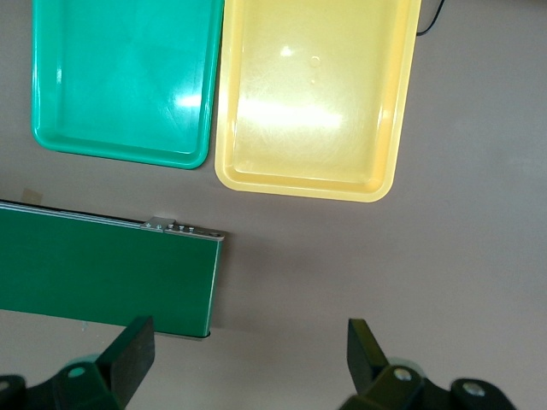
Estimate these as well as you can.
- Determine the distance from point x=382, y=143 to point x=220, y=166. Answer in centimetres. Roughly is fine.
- approximately 25 centimetres
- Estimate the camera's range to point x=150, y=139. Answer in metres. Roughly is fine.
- approximately 0.50 metres
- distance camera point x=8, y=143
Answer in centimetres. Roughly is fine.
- approximately 49 centimetres
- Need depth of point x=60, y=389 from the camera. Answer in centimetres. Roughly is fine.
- approximately 10 centimetres
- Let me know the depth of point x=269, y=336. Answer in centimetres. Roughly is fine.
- approximately 56 centimetres
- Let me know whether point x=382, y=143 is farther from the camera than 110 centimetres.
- no
